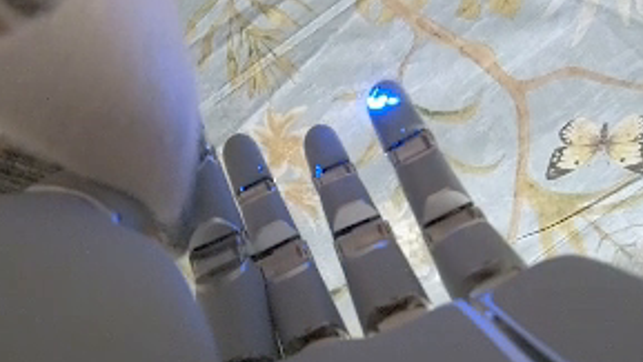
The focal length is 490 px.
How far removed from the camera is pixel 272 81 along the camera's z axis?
1.344 ft

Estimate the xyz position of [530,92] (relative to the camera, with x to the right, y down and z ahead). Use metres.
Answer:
(0.165, -0.063, 0.425)

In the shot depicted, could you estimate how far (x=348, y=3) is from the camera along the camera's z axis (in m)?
0.40

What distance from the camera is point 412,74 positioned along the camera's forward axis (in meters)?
0.42

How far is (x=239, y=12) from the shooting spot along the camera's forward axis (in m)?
0.40

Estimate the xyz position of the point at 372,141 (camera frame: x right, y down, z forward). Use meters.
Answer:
(0.040, -0.029, 0.426)

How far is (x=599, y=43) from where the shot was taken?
42.1cm

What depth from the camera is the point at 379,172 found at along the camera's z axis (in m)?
0.43

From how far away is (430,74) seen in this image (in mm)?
417

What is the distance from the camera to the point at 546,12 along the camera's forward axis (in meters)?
0.41

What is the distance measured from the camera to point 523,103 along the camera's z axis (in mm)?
427
